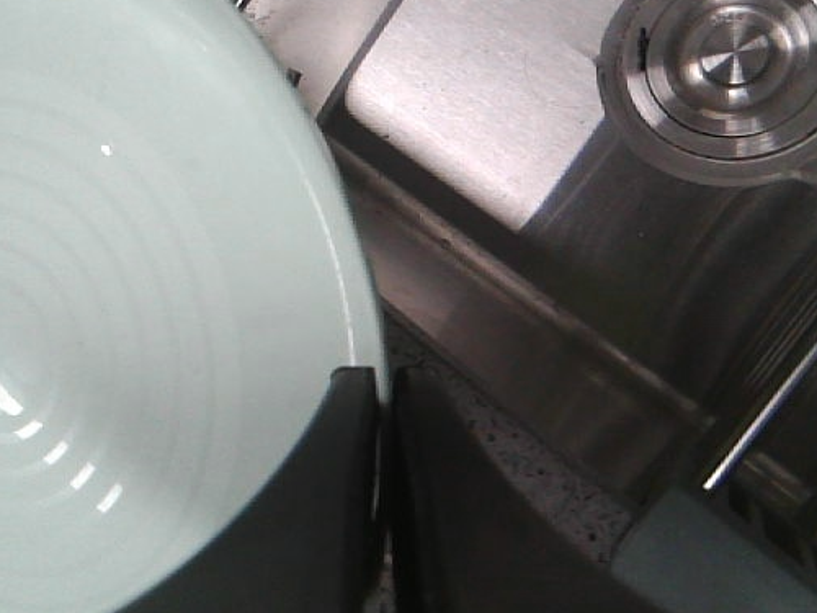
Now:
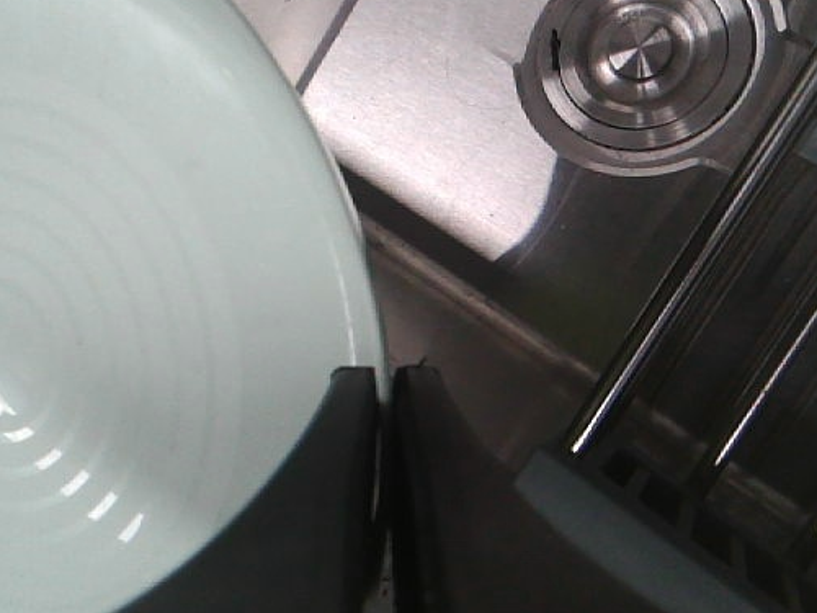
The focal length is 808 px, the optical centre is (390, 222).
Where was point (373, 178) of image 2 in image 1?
[440, 173]
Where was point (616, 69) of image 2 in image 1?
[708, 73]
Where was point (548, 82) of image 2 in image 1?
[633, 82]
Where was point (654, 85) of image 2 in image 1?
[747, 93]
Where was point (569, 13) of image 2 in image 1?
[660, 12]
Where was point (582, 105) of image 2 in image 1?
[668, 108]
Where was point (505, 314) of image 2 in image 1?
[573, 321]
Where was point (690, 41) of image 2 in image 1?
[789, 49]
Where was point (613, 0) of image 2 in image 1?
[709, 1]
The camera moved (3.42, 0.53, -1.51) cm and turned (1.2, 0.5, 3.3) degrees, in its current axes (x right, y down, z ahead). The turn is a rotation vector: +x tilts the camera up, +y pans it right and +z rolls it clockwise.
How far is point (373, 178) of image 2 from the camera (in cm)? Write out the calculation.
In image 1: (440, 173)
Lens distortion: small
With the camera's turn undone = (440, 173) rotated by (-1.2, -0.5, -3.3) degrees = (430, 187)
Parallax in x = 430 - 373 = 57 px
Pixels from centre = 430 - 390 = 40 px
Depth = (focal length * move right - pixels from centre * move ahead) / parallax = (808 * 3.42 - 40 * (-1.51)) / 57 = (2763.36 - (-60.4)) / 57 = 2823.76 / 57 = 49.5 cm
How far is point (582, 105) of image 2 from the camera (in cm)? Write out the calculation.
In image 1: (668, 108)
Lens distortion: small
With the camera's turn undone = (668, 108) rotated by (-1.2, -0.5, -3.3) degrees = (653, 110)
Parallax in x = 653 - 582 = 71 px
Pixels from centre = 653 - 390 = 263 px
Depth = (focal length * move right - pixels from centre * move ahead) / parallax = (808 * 3.42 - 263 * (-1.51)) / 71 = (2763.36 - (-397.13)) / 71 = 3160.49 / 71 = 44.5 cm
